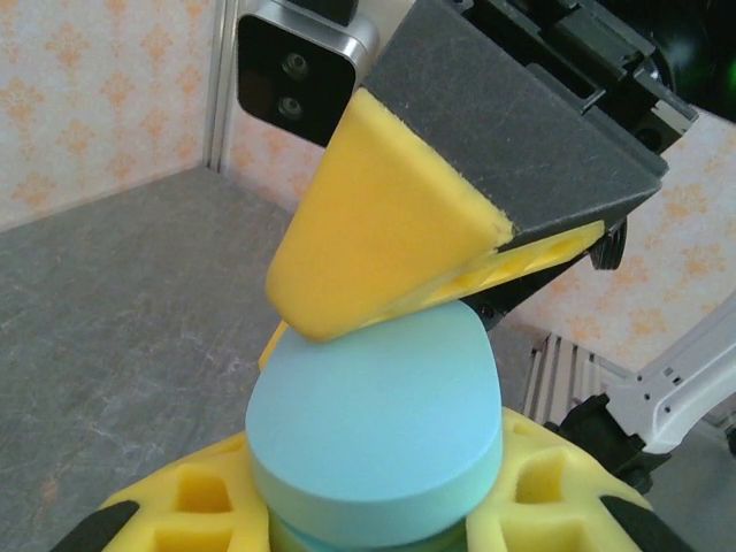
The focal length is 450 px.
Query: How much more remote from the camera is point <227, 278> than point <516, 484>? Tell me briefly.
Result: Approximately 0.583 m.
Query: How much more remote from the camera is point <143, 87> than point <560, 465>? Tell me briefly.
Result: Approximately 0.637 m.
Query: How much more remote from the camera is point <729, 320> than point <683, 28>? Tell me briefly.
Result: Approximately 0.217 m.
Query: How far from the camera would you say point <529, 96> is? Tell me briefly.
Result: The camera is 0.077 m from point <529, 96>.
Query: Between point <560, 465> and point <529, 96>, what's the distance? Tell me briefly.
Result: approx 0.061 m
